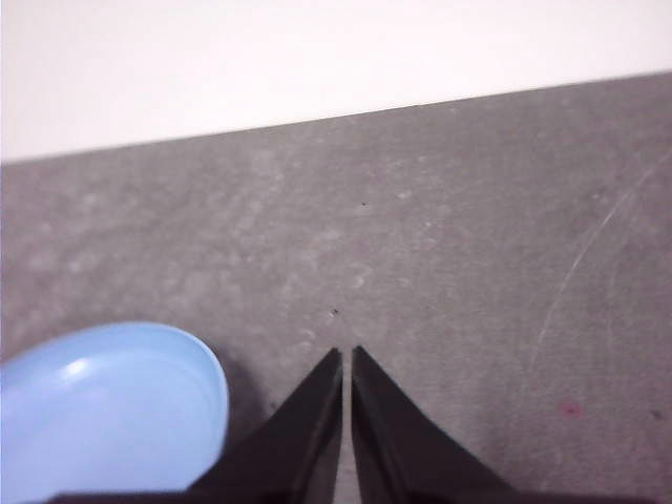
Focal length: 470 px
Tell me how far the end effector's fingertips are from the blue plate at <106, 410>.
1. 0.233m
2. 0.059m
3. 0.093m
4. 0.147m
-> 1
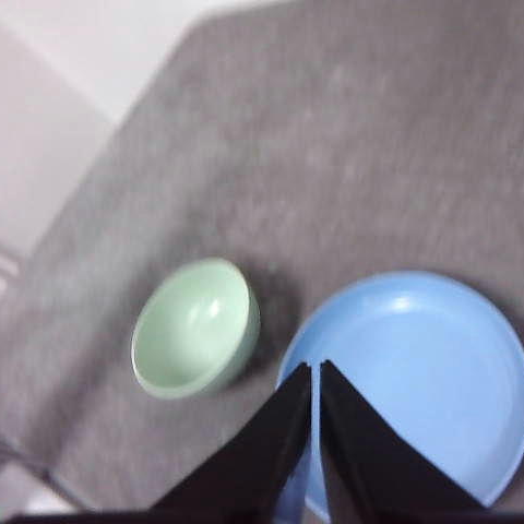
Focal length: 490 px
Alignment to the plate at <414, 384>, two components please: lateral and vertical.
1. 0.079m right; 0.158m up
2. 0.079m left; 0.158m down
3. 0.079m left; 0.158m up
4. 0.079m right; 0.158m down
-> 4
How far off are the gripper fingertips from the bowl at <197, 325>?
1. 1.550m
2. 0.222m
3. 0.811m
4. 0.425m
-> 4
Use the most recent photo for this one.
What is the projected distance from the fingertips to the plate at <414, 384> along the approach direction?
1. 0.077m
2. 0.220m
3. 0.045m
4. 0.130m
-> 2
